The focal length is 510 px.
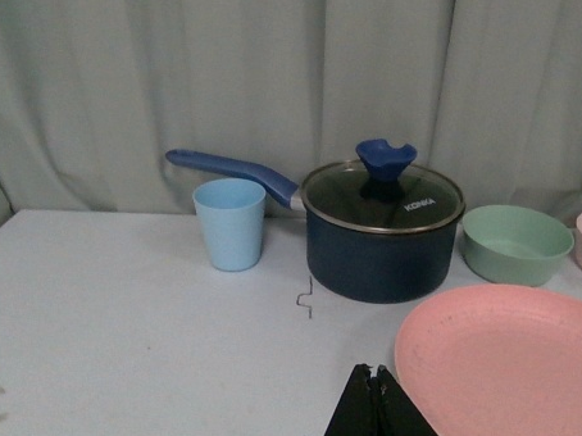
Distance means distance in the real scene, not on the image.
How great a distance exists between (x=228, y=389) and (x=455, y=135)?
0.37 metres

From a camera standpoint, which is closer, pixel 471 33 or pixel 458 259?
pixel 471 33

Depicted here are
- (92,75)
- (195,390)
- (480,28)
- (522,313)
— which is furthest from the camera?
(92,75)

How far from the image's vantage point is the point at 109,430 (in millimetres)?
383

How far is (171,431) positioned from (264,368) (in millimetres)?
93

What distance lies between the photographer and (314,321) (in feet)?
1.60

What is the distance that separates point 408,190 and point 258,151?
18.4cm

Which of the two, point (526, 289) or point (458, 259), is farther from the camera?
point (458, 259)

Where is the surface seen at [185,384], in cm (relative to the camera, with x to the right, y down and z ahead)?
(-8.9, 13.9, 42.2)

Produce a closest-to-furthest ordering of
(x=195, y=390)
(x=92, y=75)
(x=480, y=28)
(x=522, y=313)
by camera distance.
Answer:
(x=195, y=390) < (x=522, y=313) < (x=480, y=28) < (x=92, y=75)

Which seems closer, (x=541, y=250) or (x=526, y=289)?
(x=526, y=289)

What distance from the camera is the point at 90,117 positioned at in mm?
598

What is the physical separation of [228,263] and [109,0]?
0.29m

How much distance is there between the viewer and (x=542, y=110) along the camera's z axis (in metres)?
0.56

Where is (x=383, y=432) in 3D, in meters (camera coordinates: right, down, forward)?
(0.014, 0.033, 0.076)

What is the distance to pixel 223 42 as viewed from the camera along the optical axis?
0.54 m

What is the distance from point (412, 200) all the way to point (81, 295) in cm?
35.3

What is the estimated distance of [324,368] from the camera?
0.43 metres

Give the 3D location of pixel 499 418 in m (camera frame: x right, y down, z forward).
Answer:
(0.158, 0.152, 0.368)

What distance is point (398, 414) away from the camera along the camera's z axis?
7.9cm

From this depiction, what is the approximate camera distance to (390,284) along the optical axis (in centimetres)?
49.8

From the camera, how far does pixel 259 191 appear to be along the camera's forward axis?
56.2cm

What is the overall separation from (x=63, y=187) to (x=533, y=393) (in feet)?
1.91
